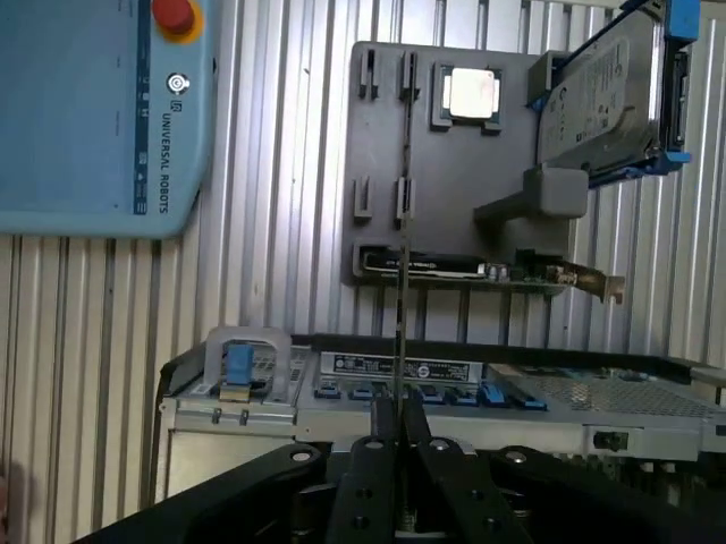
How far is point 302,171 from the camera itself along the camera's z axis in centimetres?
40.0

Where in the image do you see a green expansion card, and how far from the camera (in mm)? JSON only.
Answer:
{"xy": [454, 269], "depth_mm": 329}

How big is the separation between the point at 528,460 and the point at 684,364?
0.368 metres

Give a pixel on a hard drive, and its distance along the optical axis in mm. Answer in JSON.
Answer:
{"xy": [614, 95], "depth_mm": 294}

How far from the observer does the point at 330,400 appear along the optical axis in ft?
0.842

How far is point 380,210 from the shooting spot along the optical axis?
0.396 metres

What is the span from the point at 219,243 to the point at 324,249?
94mm

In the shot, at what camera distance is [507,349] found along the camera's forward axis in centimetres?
40.2

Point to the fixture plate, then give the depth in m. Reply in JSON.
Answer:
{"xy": [386, 171], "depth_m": 0.397}

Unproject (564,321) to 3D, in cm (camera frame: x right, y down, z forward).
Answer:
(19.0, 4.2, 41.9)

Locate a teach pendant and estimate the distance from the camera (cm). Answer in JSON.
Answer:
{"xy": [102, 113], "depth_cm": 35.6}

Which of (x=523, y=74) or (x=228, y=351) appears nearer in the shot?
(x=228, y=351)

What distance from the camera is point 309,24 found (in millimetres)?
400

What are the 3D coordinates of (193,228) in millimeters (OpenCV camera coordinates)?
(-150, -43, 395)

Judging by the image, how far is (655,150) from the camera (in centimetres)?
26.1

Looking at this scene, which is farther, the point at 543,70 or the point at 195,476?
the point at 543,70

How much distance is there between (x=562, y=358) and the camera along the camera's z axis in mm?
402

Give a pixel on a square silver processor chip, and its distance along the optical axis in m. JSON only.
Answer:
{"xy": [470, 93], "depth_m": 0.387}

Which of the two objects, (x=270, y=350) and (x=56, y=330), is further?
(x=56, y=330)

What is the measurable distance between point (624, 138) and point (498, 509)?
11.11 inches

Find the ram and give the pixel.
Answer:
(402, 273)

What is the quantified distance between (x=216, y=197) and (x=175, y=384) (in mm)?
207

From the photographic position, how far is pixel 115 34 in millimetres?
354
